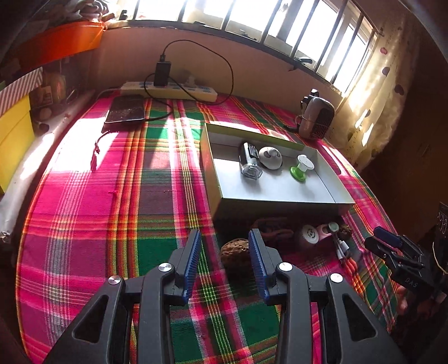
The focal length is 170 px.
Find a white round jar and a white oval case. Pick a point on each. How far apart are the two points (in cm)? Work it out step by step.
White round jar: at (310, 234), depth: about 18.0 cm
White oval case: at (270, 157), depth: about 26.7 cm
Offset in the image plane: about 10.7 cm
Depth offset = 26.7 - 18.0 = 8.7 cm
Total distance = sqrt(offset in the image plane^2 + depth offset^2) = sqrt(10.7^2 + 8.7^2) = 13.8 cm
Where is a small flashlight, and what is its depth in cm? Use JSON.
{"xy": [250, 162], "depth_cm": 23.1}
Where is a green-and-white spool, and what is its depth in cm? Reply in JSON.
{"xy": [301, 168], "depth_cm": 26.8}
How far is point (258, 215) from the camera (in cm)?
18.5
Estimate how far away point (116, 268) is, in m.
0.115
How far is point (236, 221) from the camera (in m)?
0.185
